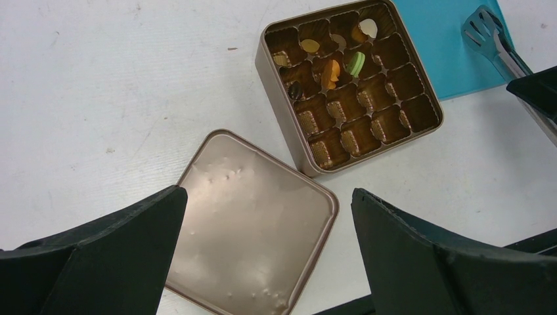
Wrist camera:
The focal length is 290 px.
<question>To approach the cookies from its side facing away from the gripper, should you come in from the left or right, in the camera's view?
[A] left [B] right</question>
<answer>[B] right</answer>
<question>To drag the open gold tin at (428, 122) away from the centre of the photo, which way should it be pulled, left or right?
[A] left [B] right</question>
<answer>[B] right</answer>
